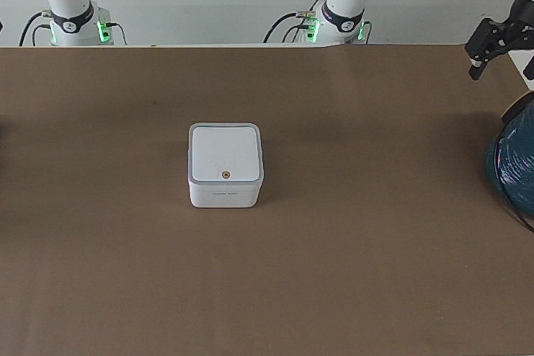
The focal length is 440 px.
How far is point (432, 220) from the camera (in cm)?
94.8
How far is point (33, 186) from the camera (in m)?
0.980
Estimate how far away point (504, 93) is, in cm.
116.4
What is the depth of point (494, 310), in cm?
84.4
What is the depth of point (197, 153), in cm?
89.5
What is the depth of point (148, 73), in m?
1.190
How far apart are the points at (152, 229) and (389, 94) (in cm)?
69.6
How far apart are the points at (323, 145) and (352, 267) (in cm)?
29.8
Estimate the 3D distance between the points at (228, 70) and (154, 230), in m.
0.494
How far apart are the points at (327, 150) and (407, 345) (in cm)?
43.2
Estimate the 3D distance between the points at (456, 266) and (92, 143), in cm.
83.0
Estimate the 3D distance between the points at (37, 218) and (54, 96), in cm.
34.2
